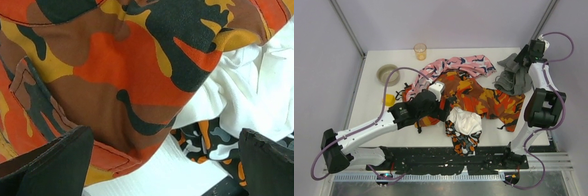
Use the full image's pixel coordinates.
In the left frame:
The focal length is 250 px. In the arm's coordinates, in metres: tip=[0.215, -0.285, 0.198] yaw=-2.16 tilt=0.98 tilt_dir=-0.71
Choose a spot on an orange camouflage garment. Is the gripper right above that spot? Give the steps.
Orange camouflage garment: at (112, 44)
Spot straight below the gripper: (154, 132)
Gap right in the image ≈ -0.034 m
Gap up in the image ≈ 0.070 m
Image right, in the arm's axes = (cos(yaw), sin(yaw)) = (cos(-2.16), sin(-2.16)) = (-0.556, -0.831)
Image up, in the arm's axes = (-sin(yaw), cos(yaw)) = (0.831, -0.556)
Move = gap right × image right + gap up × image up = -0.034 × (-0.556, -0.831) + 0.070 × (0.831, -0.556) = (0.077, -0.011) m
Target = tip + move = (0.215, -0.285) + (0.077, -0.011) = (0.292, -0.296) m
Length of the move = √(0.077² + (-0.011)²) = 0.078 m
Lined up (within 0.02 m)? 0.078 ≥ 0.02, so no
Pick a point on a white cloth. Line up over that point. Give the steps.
White cloth: at (260, 89)
Spot straight below the gripper: (154, 132)
Gap right in the image ≈ 0.111 m
Gap up in the image ≈ 0.041 m
Image right, in the arm's axes = (cos(yaw), sin(yaw)) = (cos(-2.16), sin(-2.16)) = (-0.556, -0.831)
Image up, in the arm's axes = (-sin(yaw), cos(yaw)) = (0.831, -0.556)
Move = gap right × image right + gap up × image up = 0.111 × (-0.556, -0.831) + 0.041 × (0.831, -0.556) = (-0.028, -0.115) m
Target = tip + move = (0.215, -0.285) + (-0.028, -0.115) = (0.187, -0.400) m
Length of the move = √((-0.028)² + (-0.115)²) = 0.118 m
Lined up to begin with (within 0.02 m)? 0.118 ≥ 0.02, so no
